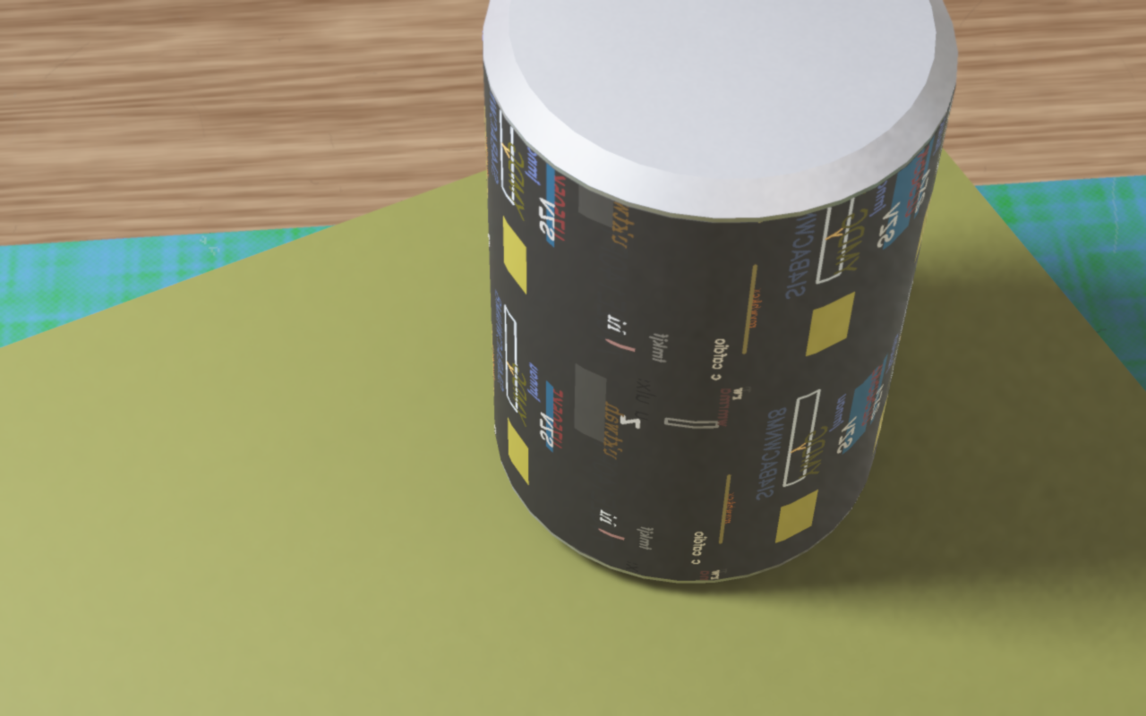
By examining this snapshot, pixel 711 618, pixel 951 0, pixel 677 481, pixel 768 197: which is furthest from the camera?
pixel 951 0

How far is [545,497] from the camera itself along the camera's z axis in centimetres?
38.5

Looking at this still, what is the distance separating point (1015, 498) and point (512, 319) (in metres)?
0.112

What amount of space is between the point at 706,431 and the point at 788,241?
0.048 m

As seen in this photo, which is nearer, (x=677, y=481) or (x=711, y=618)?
(x=677, y=481)

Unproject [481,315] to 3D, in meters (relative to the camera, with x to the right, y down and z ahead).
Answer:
(-0.019, -0.009, 0.430)

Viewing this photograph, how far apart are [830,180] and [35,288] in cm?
19.6

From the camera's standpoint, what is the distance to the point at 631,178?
307 mm

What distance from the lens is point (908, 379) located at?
16.58 inches

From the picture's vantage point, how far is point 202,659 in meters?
0.381

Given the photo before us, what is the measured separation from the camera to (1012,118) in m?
1.488

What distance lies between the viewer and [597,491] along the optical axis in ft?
1.218

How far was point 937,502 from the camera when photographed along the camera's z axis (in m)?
0.403

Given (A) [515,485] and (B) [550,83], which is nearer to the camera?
(B) [550,83]

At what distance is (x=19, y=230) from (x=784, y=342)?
3.804ft

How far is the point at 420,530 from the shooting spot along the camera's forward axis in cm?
39.8

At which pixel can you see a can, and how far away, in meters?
[704,263], 0.314 meters

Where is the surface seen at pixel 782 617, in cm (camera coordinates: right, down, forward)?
(3.8, 4.8, 38.8)
